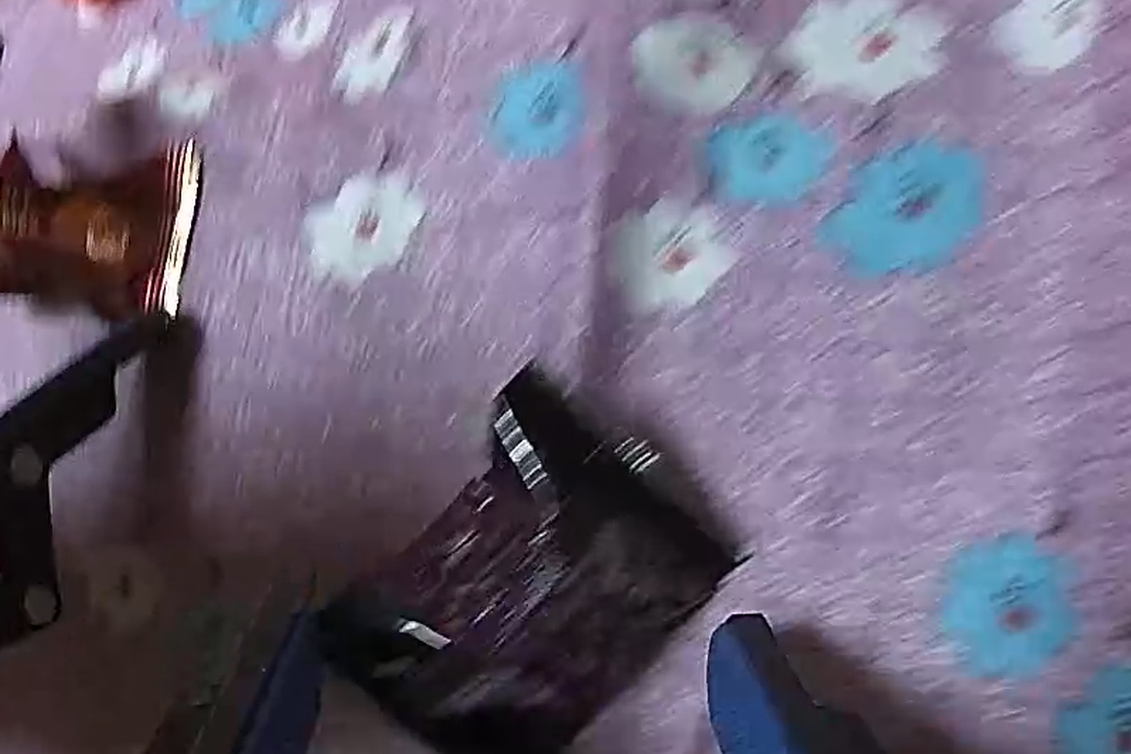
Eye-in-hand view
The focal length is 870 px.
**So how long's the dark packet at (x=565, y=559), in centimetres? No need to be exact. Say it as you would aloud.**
six centimetres

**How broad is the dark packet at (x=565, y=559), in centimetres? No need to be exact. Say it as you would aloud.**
four centimetres

